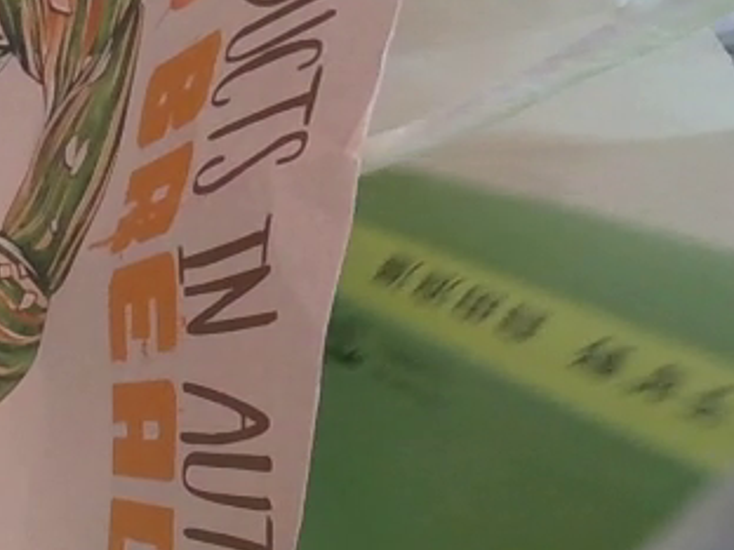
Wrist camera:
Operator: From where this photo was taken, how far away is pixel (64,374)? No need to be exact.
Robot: 5in.
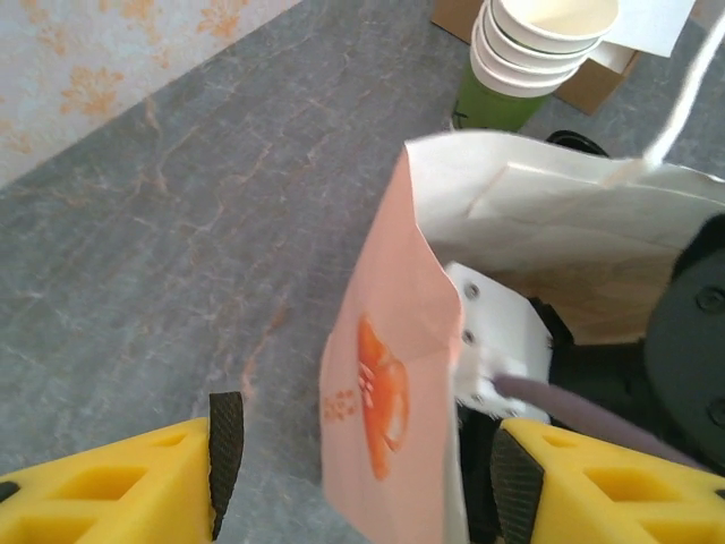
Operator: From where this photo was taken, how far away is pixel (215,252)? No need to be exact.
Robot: 15in.
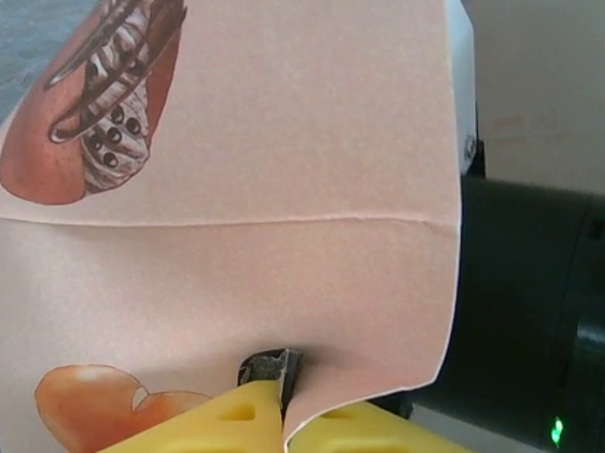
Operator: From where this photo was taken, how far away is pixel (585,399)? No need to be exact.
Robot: 4in.
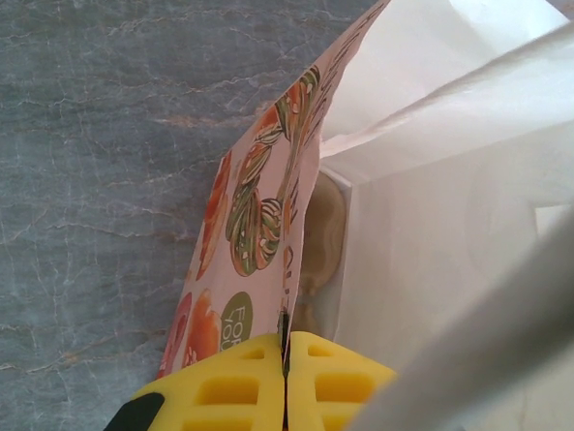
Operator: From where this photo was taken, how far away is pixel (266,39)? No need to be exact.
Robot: 15in.
